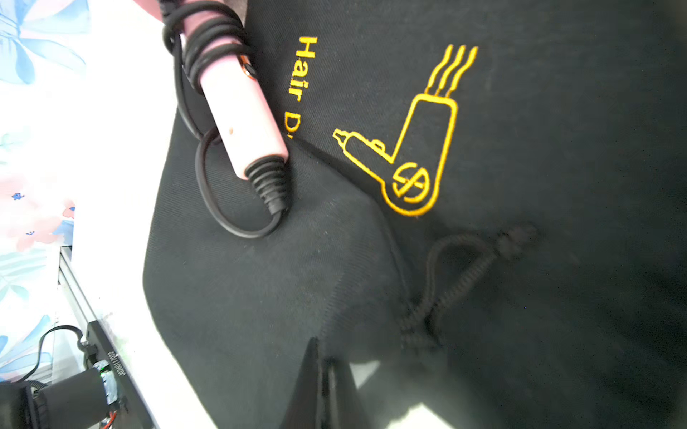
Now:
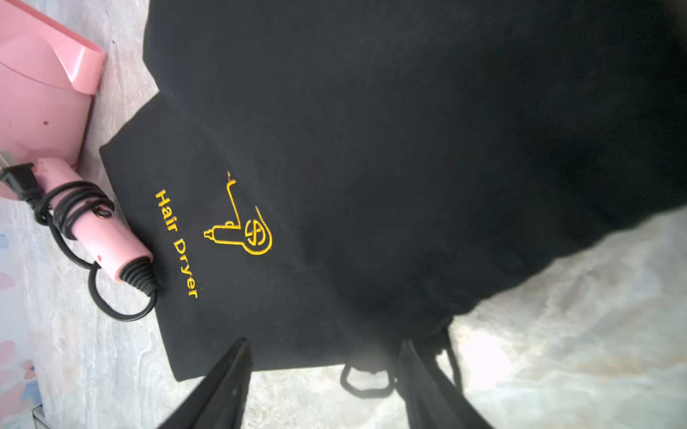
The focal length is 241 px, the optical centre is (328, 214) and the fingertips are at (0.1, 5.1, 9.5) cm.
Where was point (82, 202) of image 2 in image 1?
[226, 39]
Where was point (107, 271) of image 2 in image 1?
[232, 156]
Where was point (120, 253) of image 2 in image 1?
[257, 139]
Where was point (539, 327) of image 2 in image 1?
out of view
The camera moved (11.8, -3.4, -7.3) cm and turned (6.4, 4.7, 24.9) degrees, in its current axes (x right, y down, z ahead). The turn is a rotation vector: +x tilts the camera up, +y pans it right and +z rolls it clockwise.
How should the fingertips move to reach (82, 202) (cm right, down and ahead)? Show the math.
Same point in image 1: (226, 39)
Lens distortion: small, but non-square pixels can throw off triangulation
Estimated depth ≈ 22.2 cm
Right of the camera = (x - centre x) × depth / focal length = (82 - 328) × 22.2 / 241 = -22.7 cm
Down from the camera = (y - centre y) × depth / focal length = (202 - 214) × 22.2 / 241 = -1.1 cm
Offset = (right, down, depth) - fingertips = (-22.7, -1.1, 22.2) - (0.1, 5.1, 9.5) = (-22.8, -6.2, 12.7) cm
Would the fingertips close on that exact spot? no
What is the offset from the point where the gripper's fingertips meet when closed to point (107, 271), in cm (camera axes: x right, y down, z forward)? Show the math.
Same point in image 1: (232, 156)
Lens distortion: small
With the camera's turn undone = (232, 156) rotated by (-6.4, -4.7, -24.9) degrees = (200, 232)
Parallax in x = 200 - 107 = 93 px
Pixels from centre = 200 - 328 = -128 px
Depth = (focal length × move right - pixels from centre × move ahead) / parallax = (241 × 11.8 - (-128) × (-7.3)) / 93 = (2843.8 - 934.4) / 93 = 1909.4 / 93 = 20.5 cm
Right of the camera ≈ -18.8 cm
Down from the camera ≈ 4.6 cm
Offset = (right, down, depth) - fingertips = (-18.8, 4.6, 20.5) - (0.1, 5.1, 9.5) = (-18.9, -0.5, 11.0) cm
Would the fingertips close on that exact spot? no
